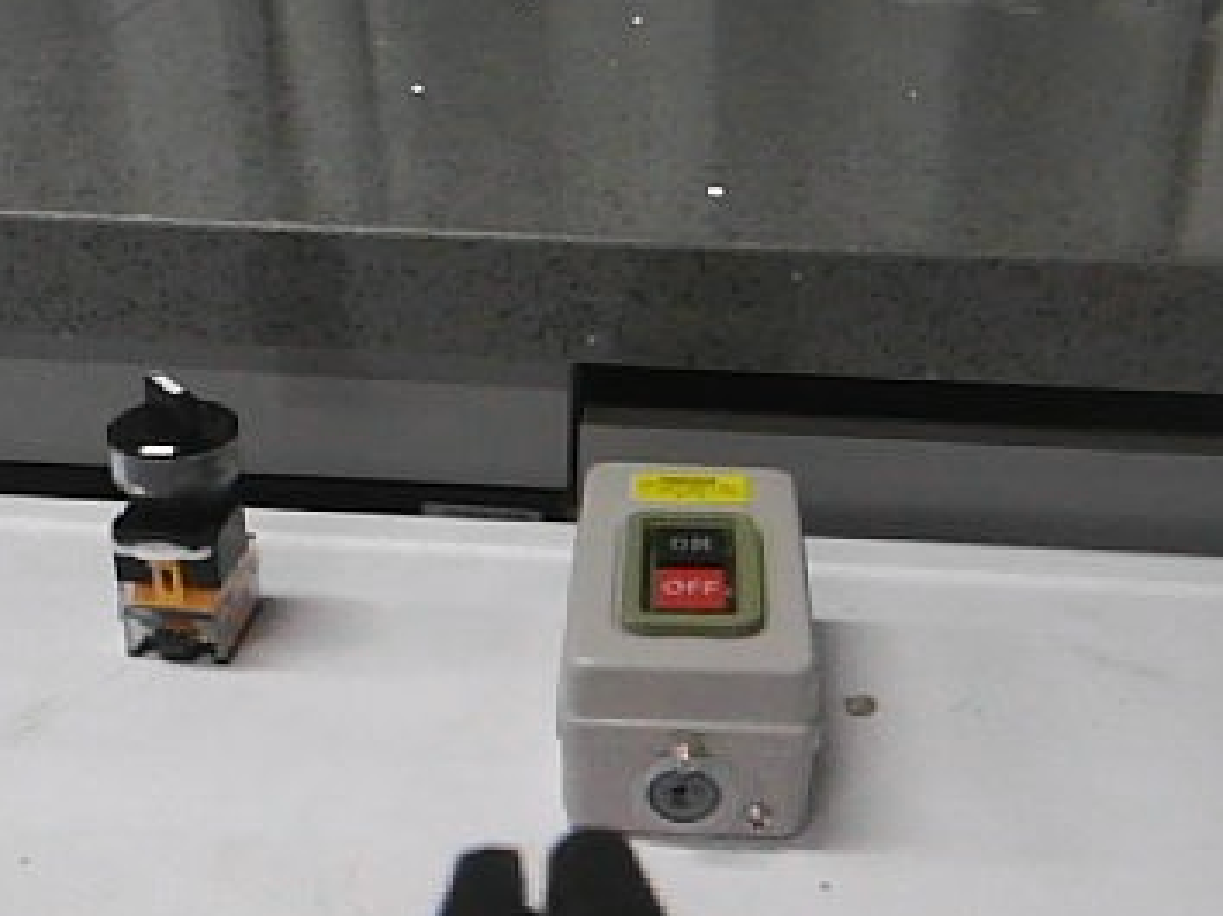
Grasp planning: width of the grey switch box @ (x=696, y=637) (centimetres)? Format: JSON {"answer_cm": 5.8}
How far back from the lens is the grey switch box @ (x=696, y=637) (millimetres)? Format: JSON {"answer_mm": 387}
